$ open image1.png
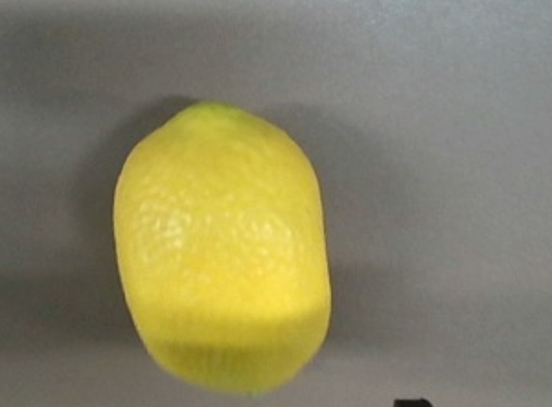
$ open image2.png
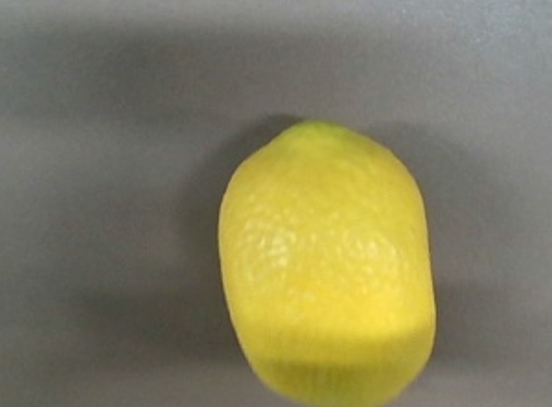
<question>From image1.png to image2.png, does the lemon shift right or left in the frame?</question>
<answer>right</answer>
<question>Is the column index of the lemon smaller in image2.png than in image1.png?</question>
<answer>no</answer>
